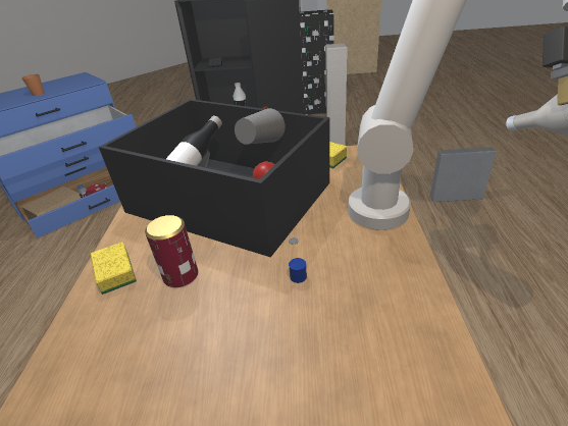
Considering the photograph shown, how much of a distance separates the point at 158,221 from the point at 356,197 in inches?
16.32

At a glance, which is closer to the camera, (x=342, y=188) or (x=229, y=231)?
(x=229, y=231)

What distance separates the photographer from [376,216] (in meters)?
0.777

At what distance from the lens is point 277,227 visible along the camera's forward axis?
75.0 cm

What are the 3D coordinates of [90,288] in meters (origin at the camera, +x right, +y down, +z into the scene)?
(-0.361, 0.142, 0.720)

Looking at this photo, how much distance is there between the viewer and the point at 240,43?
206.4cm

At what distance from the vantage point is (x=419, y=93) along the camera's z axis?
0.651 m

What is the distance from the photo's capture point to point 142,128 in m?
0.902

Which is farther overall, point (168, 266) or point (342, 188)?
point (342, 188)

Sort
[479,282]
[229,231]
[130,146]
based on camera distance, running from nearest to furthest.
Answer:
[229,231], [130,146], [479,282]

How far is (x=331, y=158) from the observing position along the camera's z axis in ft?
3.285

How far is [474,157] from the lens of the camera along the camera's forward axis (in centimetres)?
177.5

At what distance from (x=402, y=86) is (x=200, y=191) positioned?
16.08 inches

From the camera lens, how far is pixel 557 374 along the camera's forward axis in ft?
3.760

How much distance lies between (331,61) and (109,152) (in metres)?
1.568

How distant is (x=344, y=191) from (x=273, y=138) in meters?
0.209

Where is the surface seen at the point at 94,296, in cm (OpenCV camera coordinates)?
(-34.5, 15.1, 70.4)
